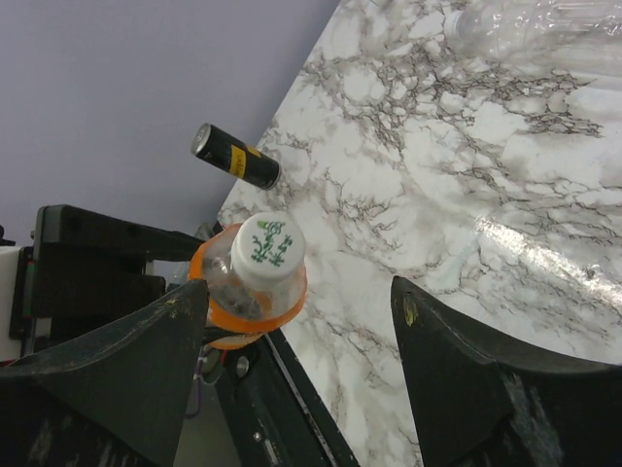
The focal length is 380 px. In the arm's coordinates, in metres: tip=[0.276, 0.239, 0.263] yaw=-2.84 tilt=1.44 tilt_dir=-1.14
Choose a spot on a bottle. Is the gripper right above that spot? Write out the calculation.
Bottle: pixel (251, 265)
Spot straight below the gripper: (525, 367)
Error right in the image: about -0.019 m
Error up in the image: about 0.012 m
Image right, in the arm's axes = (cos(yaw), sin(yaw)) = (cos(-2.84), sin(-2.84)) = (-0.955, -0.297)
Image up, in the arm's axes = (-sin(yaw), cos(yaw)) = (0.297, -0.955)
Move = error right * image right + error up * image up = -0.019 * (-0.955, -0.297) + 0.012 * (0.297, -0.955) = (0.022, -0.006) m
New position = tip + move = (0.276, 0.239) + (0.022, -0.006) = (0.298, 0.233) m
Length of the move = sqrt(0.022^2 + (-0.006)^2) = 0.023 m
Lined up (within 0.02 m)? 0.023 >= 0.02, so no
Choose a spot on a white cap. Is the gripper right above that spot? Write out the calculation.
White cap: pixel (268, 245)
Spot straight below the gripper: (525, 367)
Error right in the image: about -0.014 m
Error up in the image: about 0.021 m
Image right, in the arm's axes = (cos(yaw), sin(yaw)) = (cos(-2.84), sin(-2.84)) = (-0.955, -0.297)
Image up, in the arm's axes = (-sin(yaw), cos(yaw)) = (0.297, -0.955)
Move = error right * image right + error up * image up = -0.014 * (-0.955, -0.297) + 0.021 * (0.297, -0.955) = (0.020, -0.016) m
New position = tip + move = (0.276, 0.239) + (0.020, -0.016) = (0.296, 0.223) m
Length of the move = sqrt(0.020^2 + (-0.016)^2) = 0.026 m
Lined up (within 0.02 m)? 0.026 >= 0.02, so no
